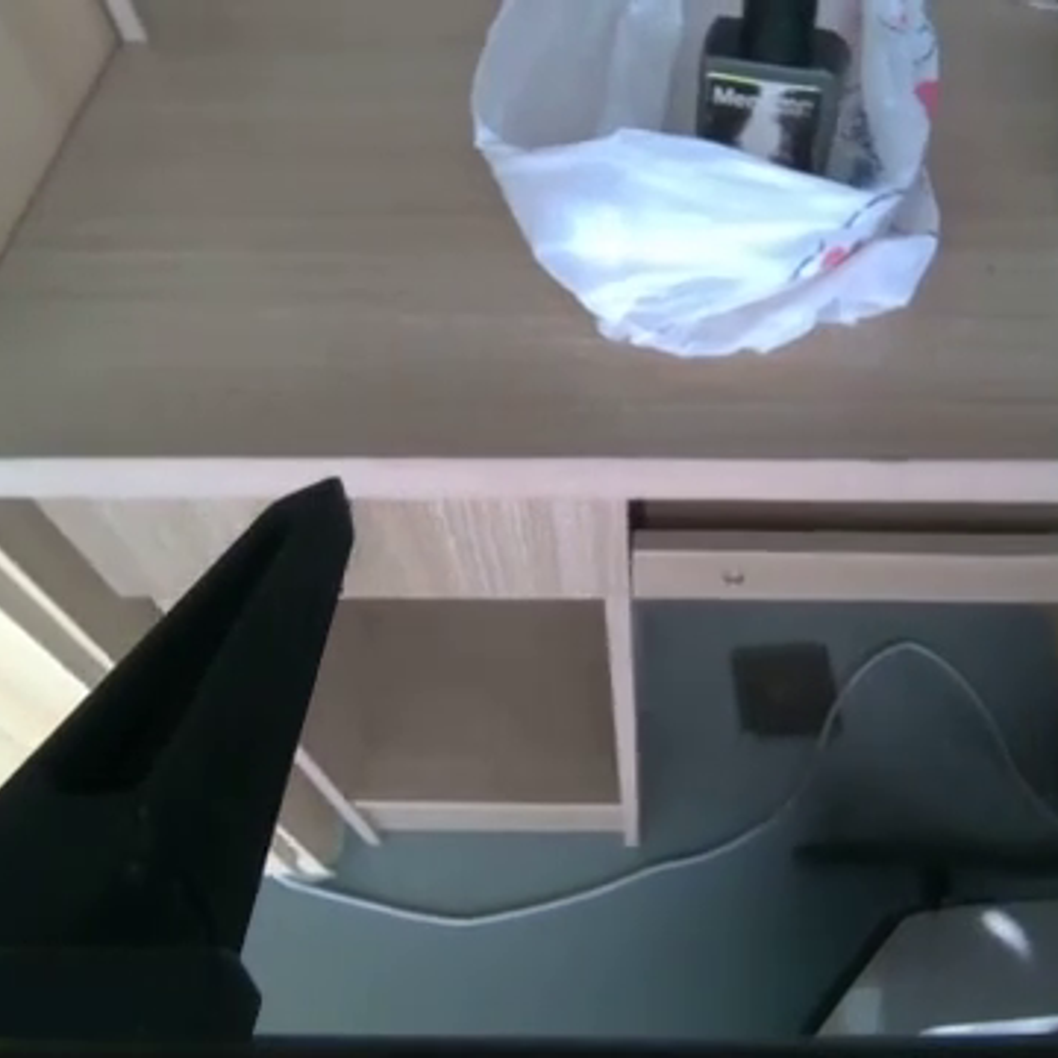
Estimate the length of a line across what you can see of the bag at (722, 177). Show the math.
Actual span ≈ 19.2 cm
Endpoints: (495, 177), (927, 177)
Span in the image = 927 − 495 = 432 px
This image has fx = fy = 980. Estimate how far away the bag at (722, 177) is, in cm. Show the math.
Distance from the camera = focal length × actual span ÷ span in the image = 980 × 19.2 ÷ 432 = 43.6 cm
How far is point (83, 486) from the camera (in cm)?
42.7
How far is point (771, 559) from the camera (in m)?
0.502
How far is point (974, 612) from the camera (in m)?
1.128
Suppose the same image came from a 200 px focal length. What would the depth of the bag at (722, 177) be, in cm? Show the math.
Distance from the camera = focal length × actual span ÷ span in the image = 200 × 19.2 ÷ 432 = 8.9 cm
